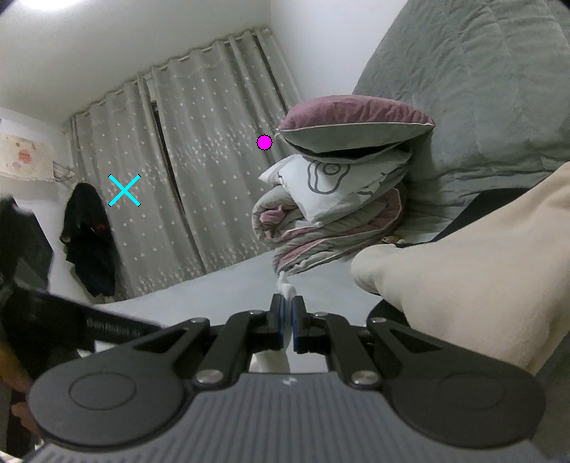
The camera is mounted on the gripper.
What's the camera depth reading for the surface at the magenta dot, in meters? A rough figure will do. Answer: 2.3 m
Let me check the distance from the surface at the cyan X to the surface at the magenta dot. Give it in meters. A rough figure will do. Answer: 1.4 m
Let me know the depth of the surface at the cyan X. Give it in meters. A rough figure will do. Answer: 2.2 m
